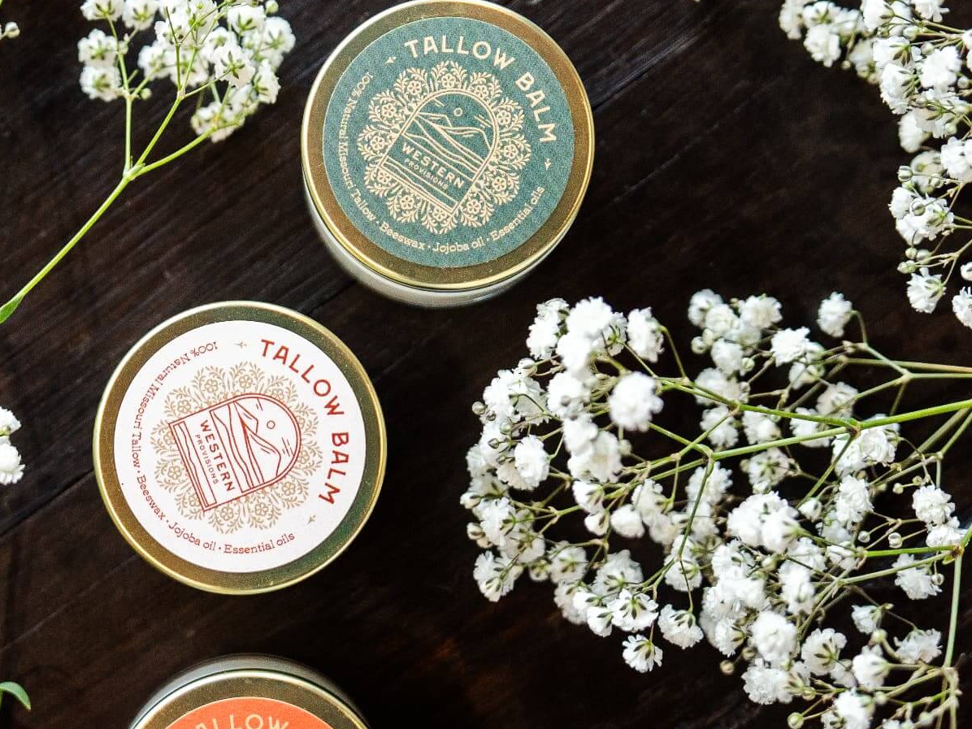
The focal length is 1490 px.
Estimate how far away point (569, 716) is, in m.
0.374
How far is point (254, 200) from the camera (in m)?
0.368
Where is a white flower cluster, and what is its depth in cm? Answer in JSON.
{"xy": [731, 526], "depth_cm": 30.4}
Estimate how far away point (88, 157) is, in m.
0.367
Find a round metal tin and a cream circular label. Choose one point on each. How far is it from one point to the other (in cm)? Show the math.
Round metal tin: pixel (445, 150), depth: about 33.8 cm
Cream circular label: pixel (240, 446), depth: about 33.8 cm
Offset across the image: about 8.2 cm
Depth offset = 33.8 - 33.8 = 0.0 cm
Distance = sqrt(offset across the image^2 + depth offset^2) = sqrt(8.2^2 + 0.0^2) = 8.2 cm
